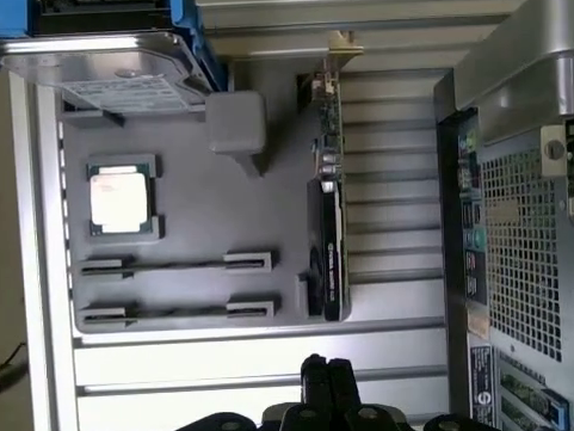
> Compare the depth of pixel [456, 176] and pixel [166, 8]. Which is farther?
pixel [456, 176]
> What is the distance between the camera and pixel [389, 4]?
37.7 centimeters
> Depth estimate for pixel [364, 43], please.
37.7 centimeters
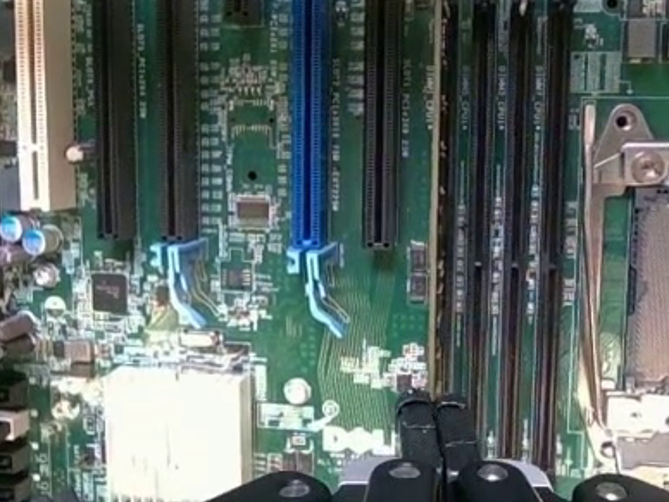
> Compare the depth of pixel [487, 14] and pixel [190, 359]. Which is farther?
pixel [190, 359]
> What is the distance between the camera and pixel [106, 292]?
21.9 centimeters
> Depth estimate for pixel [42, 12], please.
19.5 centimeters
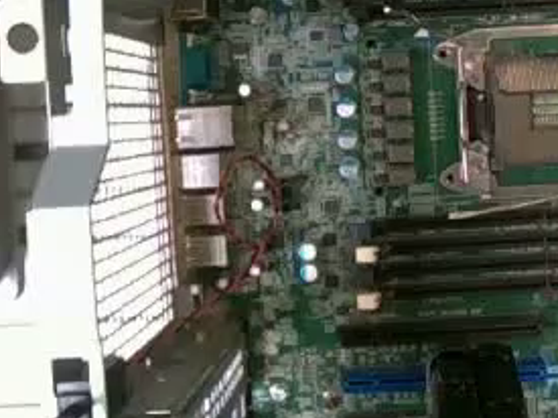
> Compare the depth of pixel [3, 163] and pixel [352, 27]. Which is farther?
pixel [3, 163]
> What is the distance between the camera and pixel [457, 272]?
35.4 centimeters
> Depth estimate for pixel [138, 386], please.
29.1 centimeters
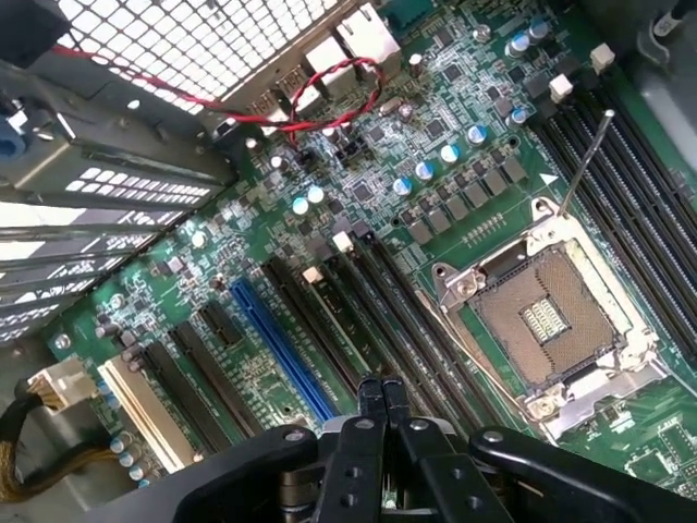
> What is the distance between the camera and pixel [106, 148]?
12.4 centimeters
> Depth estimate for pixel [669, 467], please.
20.7 centimeters
